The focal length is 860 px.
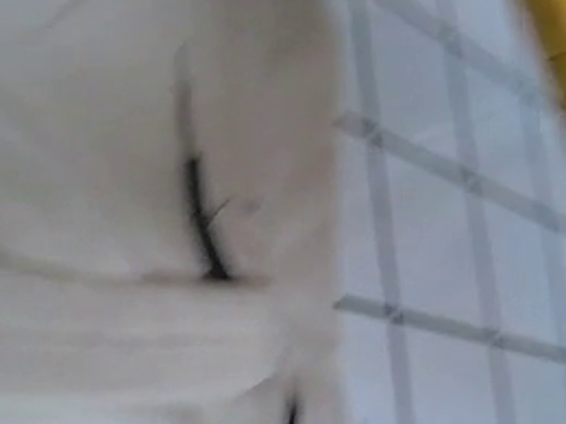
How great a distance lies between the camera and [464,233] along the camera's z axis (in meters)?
0.517

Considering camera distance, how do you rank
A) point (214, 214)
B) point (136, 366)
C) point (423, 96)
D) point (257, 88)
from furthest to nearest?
point (423, 96) → point (257, 88) → point (214, 214) → point (136, 366)

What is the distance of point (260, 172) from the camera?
33.5 cm

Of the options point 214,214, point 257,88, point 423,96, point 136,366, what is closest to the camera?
point 136,366

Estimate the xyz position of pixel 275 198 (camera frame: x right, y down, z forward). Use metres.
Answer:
(-0.003, -0.004, 0.344)

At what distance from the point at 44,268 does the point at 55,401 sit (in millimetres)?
38

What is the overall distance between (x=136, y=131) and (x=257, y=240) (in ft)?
0.213

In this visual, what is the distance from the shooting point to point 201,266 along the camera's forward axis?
0.962 ft

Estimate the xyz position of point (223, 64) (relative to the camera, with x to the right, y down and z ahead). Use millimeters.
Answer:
(-22, -53, 323)

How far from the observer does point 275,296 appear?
0.326 m

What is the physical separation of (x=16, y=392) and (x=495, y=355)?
0.339 meters

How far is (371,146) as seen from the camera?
18.43 inches

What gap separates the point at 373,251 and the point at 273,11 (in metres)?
0.130

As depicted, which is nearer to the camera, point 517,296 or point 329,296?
point 329,296

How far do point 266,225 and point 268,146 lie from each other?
0.121 ft

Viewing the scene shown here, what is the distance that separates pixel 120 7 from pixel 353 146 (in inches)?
7.87

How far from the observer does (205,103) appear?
0.309 metres

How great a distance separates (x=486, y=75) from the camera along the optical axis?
609 millimetres

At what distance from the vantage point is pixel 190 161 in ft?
0.979

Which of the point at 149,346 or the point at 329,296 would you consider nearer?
the point at 149,346

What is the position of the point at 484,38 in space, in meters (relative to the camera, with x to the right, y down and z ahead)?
(0.140, -0.119, 0.624)

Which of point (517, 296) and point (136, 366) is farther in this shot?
point (517, 296)

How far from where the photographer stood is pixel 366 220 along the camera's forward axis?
442 mm
